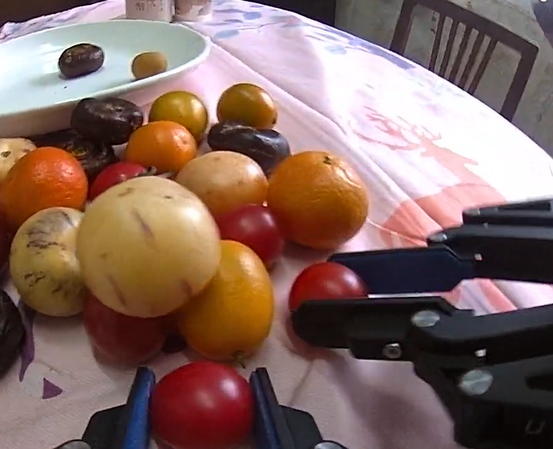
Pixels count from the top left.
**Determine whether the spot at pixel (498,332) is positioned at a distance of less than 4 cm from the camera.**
no

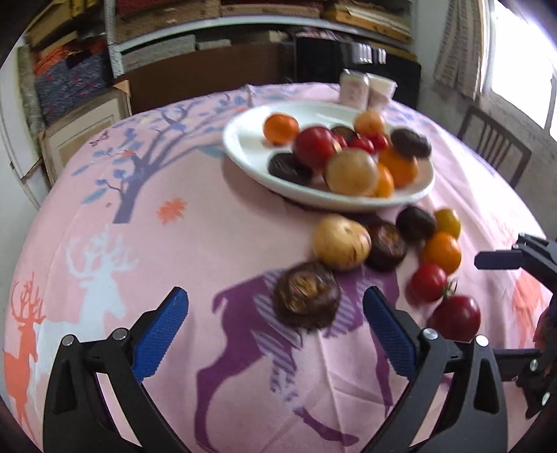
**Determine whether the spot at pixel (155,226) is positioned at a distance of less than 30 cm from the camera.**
yes

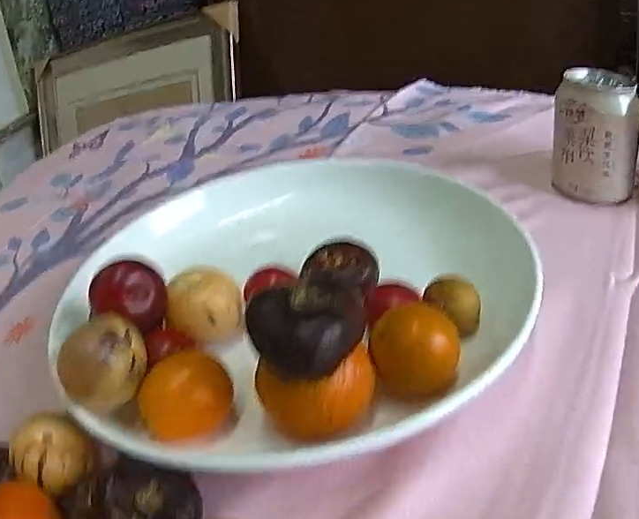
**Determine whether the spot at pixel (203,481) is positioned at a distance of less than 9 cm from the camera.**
no

